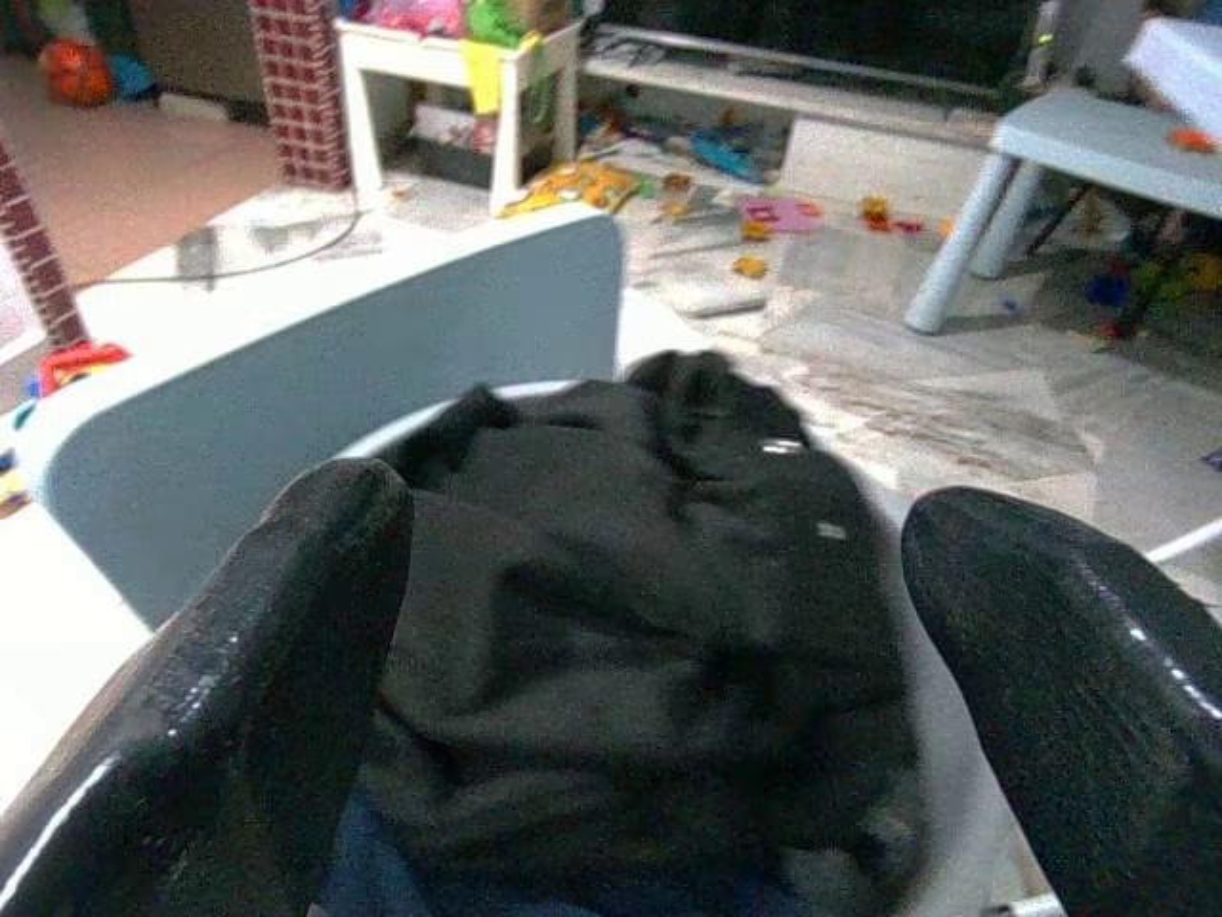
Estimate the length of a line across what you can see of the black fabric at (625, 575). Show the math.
Actual size ≈ 19.3 cm
Edge pixels: (614, 384), (644, 866)
Size in the image = √((644 − 614)² + (866 − 384)²) = 483 px
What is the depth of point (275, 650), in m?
0.062
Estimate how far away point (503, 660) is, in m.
0.243
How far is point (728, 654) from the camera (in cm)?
25.1
